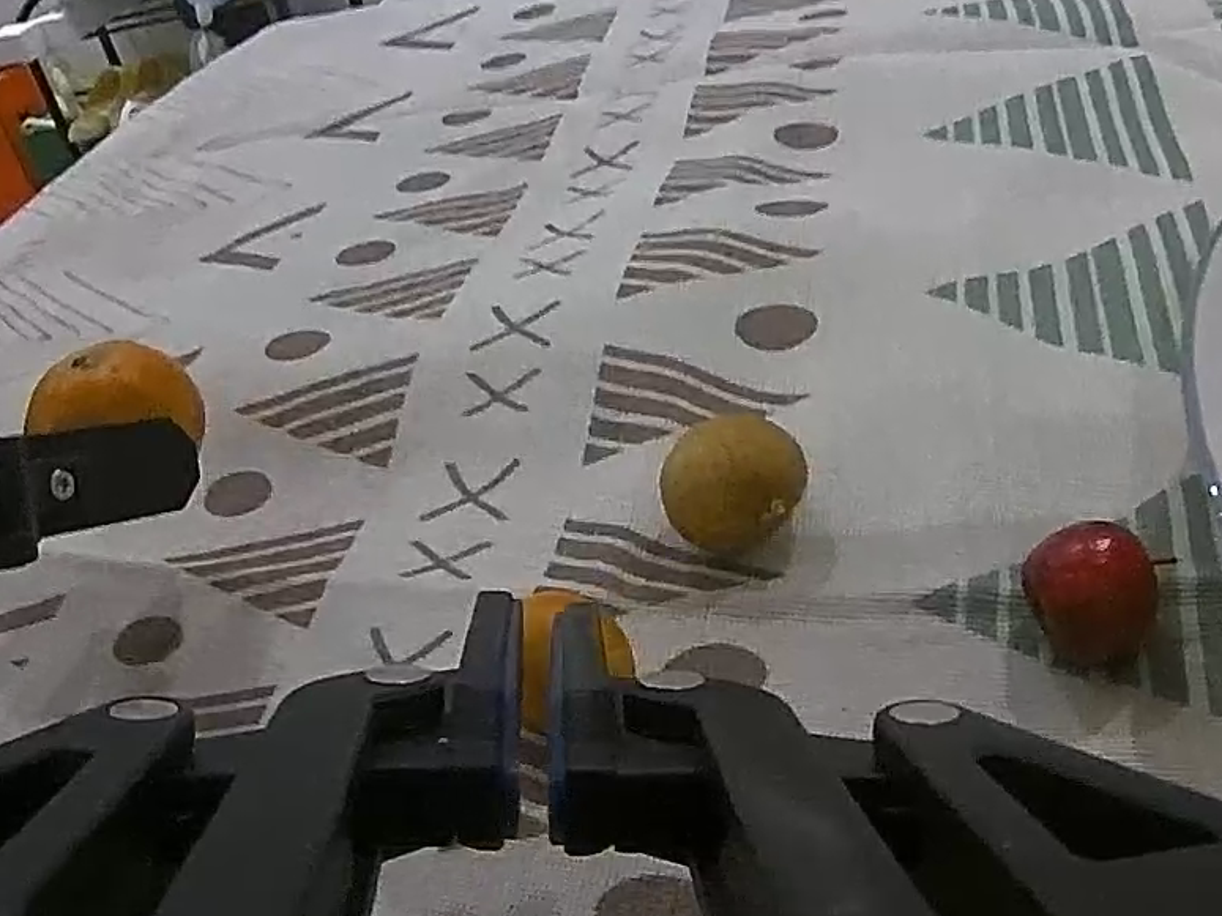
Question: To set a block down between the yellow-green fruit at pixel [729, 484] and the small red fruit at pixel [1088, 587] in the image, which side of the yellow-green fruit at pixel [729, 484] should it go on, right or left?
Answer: right

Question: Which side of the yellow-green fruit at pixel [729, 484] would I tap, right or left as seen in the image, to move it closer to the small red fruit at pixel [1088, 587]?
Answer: left

